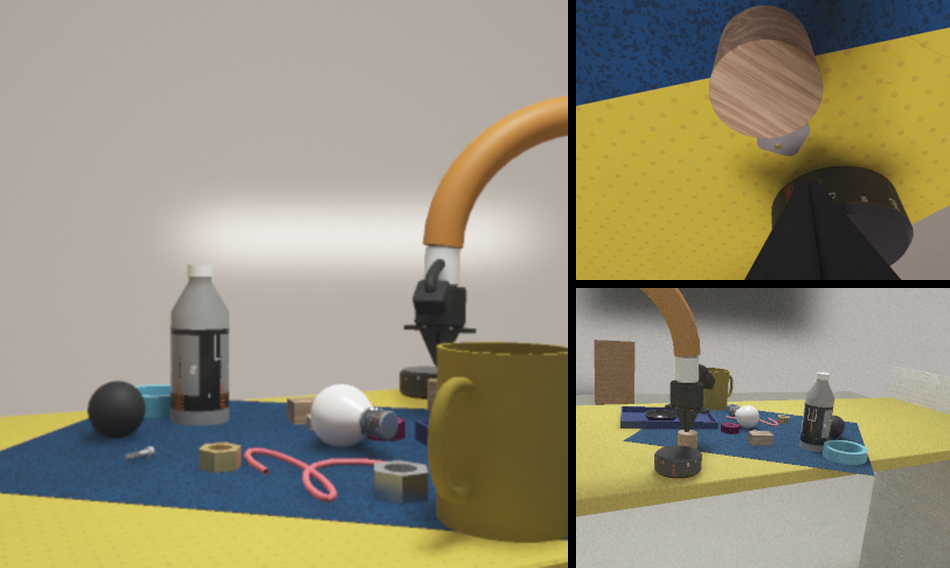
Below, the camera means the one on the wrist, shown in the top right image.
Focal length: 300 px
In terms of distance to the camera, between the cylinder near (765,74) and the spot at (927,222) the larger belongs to the spot at (927,222).
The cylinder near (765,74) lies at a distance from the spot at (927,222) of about 195.2 centimetres.
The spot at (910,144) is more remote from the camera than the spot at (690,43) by 4.1 centimetres.
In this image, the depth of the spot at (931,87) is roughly 14.7 centimetres.
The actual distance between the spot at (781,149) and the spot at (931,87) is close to 8.3 centimetres.
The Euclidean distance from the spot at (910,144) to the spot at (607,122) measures 16.9 centimetres.
